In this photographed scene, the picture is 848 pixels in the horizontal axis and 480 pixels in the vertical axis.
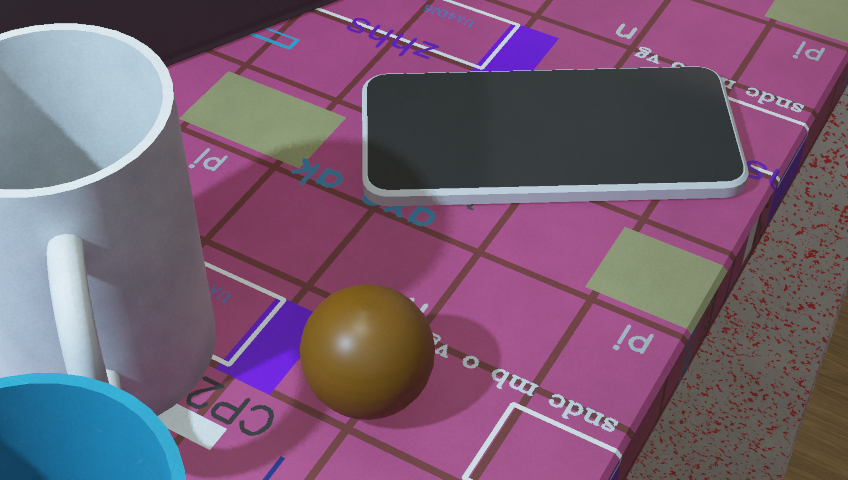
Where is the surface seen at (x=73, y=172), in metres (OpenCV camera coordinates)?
(-0.116, -0.022, 0.453)

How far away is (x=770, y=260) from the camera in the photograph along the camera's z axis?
93.1 centimetres

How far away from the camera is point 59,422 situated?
0.33 m

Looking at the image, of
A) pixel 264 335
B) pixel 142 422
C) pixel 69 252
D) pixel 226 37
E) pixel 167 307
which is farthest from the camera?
pixel 226 37

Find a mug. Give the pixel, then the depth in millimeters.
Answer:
(98, 218), 376 millimeters

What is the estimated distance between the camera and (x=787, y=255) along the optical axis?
36.24 inches

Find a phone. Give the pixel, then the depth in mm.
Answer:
[549, 136], 524 mm

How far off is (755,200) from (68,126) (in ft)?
0.82

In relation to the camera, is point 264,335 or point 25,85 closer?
point 25,85

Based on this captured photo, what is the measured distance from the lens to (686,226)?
50.3 cm

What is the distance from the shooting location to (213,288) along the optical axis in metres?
0.48

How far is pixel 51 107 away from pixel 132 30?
4.48 inches

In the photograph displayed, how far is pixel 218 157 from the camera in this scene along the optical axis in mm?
529

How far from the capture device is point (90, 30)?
411 mm

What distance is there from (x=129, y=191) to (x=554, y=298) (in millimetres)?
166

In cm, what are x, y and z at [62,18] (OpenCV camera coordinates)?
(-13.5, -8.3, 51.4)

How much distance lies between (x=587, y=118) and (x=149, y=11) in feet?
0.58

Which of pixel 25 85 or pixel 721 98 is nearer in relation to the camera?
pixel 25 85

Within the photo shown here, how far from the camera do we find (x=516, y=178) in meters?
0.51
